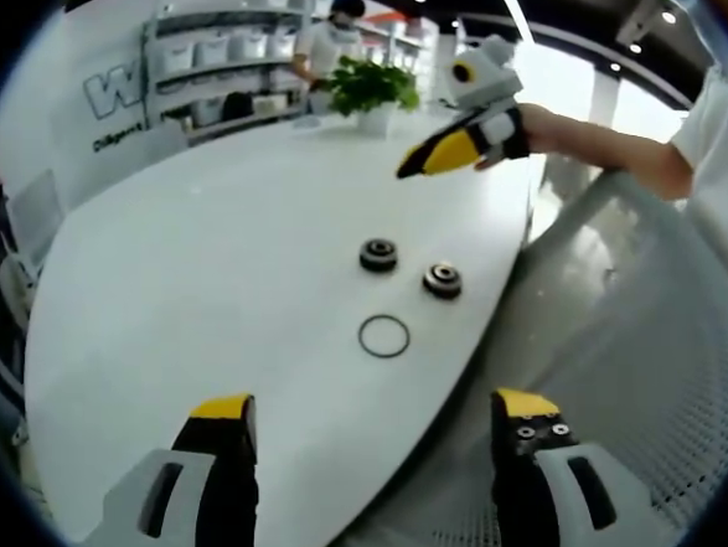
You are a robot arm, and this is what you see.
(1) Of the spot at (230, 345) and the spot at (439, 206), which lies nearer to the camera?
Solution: the spot at (230, 345)
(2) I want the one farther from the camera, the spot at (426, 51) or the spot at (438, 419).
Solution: the spot at (426, 51)
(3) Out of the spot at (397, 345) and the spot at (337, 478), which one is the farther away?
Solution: the spot at (397, 345)
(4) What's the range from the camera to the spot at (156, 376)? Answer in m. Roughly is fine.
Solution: approximately 0.17 metres
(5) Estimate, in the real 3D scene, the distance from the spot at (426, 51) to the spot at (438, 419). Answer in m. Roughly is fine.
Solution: approximately 4.92 metres
